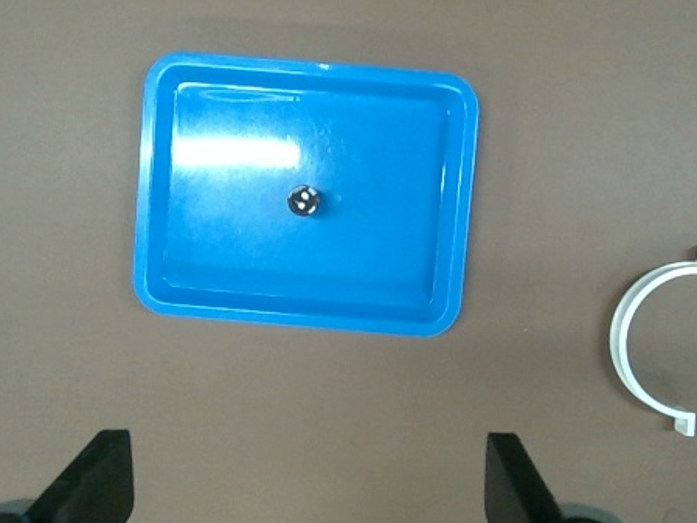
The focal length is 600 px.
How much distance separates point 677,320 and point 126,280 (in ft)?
1.93

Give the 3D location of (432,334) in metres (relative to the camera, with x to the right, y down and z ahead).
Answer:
(0.085, 0.074, 0.615)

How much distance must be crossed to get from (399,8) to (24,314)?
0.51 meters

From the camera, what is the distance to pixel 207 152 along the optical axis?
622mm

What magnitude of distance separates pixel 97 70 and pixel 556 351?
567mm

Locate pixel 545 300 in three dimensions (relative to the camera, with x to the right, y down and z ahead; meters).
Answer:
(0.209, 0.041, 0.641)

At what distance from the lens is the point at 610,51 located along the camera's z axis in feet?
2.01

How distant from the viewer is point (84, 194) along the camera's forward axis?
0.63m

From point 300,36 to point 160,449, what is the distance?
1.523ft

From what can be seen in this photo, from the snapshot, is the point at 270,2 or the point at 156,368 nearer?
the point at 270,2

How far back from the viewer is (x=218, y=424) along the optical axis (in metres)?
0.65

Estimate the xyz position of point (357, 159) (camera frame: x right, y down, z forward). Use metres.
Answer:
(0.010, -0.107, 0.624)

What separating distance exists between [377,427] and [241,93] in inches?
15.04

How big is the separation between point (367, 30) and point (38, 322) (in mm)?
465

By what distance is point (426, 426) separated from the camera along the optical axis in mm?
655

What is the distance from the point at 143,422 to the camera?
0.65 metres

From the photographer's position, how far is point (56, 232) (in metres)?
0.63

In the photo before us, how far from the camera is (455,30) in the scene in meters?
0.61

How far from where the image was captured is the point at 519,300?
641 mm
